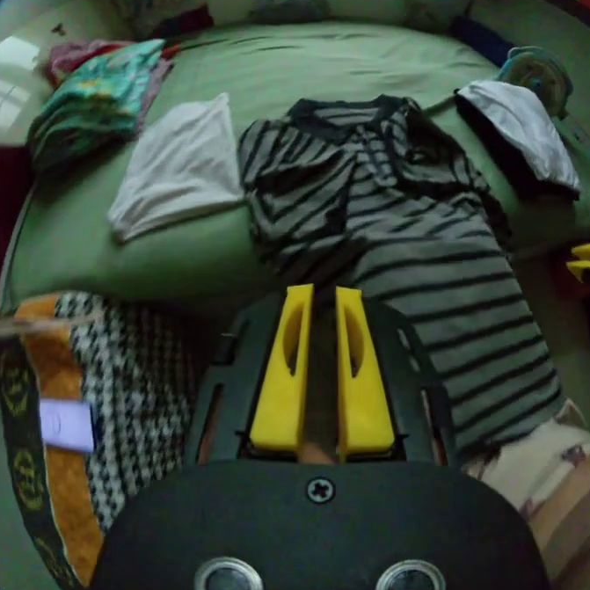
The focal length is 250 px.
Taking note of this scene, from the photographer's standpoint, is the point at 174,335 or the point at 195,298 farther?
the point at 174,335

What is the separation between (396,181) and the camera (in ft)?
1.194

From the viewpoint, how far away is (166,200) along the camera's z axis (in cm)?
37.4

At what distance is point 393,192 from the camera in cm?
36.0

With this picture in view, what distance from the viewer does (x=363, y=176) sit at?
1.240 ft

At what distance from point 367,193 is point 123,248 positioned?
1.341 feet

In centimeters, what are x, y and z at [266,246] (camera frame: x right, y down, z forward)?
(-4.0, -6.9, 34.7)

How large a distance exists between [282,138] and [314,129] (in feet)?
0.213

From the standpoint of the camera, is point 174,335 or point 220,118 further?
point 174,335

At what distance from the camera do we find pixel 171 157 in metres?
0.399

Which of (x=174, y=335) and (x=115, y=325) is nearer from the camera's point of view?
(x=115, y=325)

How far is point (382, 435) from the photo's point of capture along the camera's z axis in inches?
2.33

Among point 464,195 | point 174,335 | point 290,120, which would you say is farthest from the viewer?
point 174,335

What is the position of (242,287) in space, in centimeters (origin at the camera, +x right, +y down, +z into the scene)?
(-8.4, -1.3, 38.9)

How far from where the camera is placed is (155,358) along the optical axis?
442 millimetres

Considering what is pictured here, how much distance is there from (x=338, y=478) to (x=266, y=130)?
0.486 m

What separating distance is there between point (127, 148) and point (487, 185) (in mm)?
774

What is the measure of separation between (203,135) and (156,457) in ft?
1.948

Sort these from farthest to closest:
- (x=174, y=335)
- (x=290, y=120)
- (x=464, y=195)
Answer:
(x=174, y=335) > (x=290, y=120) > (x=464, y=195)

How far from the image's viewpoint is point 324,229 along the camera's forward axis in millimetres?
335

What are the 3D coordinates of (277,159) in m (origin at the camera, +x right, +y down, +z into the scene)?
(-0.034, -0.230, 0.386)

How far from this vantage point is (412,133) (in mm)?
390

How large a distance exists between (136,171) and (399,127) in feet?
1.667
